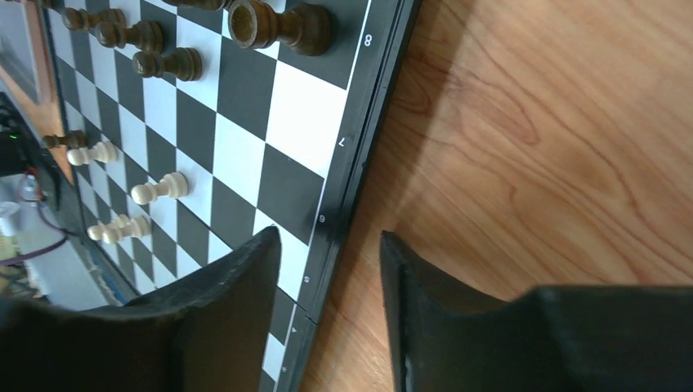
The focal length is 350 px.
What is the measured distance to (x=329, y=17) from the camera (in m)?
0.115

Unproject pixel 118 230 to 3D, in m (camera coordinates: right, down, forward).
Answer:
(-0.162, 0.026, 0.250)

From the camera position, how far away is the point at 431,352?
0.064 m

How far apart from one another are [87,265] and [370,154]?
52.3cm

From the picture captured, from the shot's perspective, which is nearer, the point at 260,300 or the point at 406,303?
the point at 406,303

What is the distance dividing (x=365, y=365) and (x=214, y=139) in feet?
0.470

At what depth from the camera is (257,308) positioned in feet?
0.370

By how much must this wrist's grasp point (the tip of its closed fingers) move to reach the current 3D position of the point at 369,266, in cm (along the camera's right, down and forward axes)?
(1.9, 1.6, 1.7)

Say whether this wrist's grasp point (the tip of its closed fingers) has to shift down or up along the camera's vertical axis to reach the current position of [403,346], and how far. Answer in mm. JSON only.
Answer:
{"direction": "down", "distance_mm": 23}

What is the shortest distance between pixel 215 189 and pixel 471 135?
0.440 feet

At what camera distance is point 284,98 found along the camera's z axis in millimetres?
139

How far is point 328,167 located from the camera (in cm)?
13.6

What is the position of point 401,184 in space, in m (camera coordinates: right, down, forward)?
(0.024, -0.004, 0.143)

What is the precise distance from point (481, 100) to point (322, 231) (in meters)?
0.079

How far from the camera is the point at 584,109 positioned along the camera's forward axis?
0.099 metres

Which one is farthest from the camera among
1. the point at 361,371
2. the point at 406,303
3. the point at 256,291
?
the point at 361,371

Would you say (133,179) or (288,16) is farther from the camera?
(133,179)

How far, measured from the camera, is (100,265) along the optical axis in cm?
44.0

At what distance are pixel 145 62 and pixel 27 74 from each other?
36.0cm

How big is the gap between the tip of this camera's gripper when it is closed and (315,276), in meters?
0.023

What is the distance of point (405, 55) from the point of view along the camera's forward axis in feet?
0.412

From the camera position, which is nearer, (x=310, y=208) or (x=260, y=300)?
(x=260, y=300)

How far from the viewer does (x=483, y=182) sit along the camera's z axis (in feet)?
0.401

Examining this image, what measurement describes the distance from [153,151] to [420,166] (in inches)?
6.90

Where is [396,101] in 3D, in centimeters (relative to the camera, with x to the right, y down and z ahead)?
(2.0, -3.5, 13.4)

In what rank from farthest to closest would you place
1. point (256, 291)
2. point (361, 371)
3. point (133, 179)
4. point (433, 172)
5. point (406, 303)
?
point (133, 179) → point (361, 371) → point (433, 172) → point (256, 291) → point (406, 303)

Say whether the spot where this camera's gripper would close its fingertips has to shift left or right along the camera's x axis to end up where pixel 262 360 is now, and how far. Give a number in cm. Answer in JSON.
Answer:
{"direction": "left", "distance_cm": 2.2}
